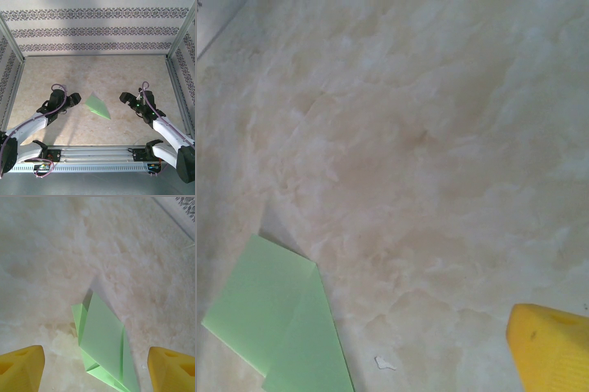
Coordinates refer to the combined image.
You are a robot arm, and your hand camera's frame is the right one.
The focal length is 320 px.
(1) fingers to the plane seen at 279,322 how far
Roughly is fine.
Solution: 20cm
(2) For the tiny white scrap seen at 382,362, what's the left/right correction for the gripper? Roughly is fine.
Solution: 2cm to the right
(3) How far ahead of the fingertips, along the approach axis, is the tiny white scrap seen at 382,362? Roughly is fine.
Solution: 7cm
